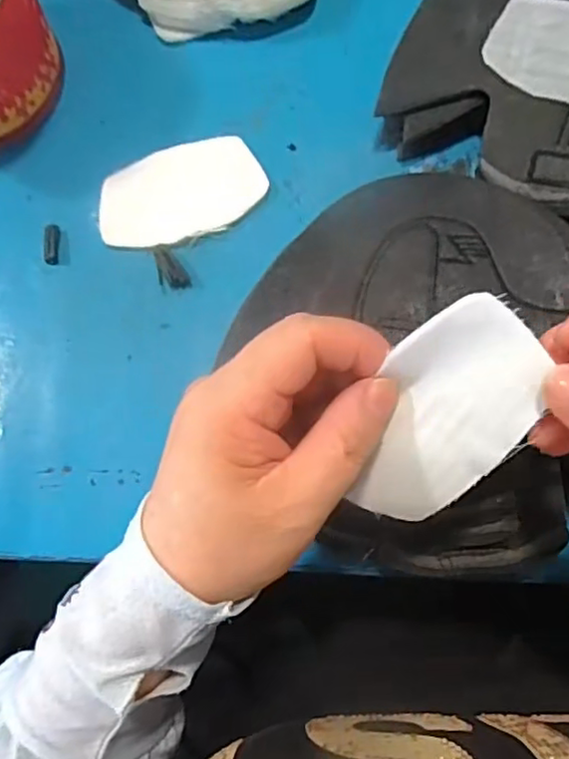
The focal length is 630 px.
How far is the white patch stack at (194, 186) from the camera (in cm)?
36.0
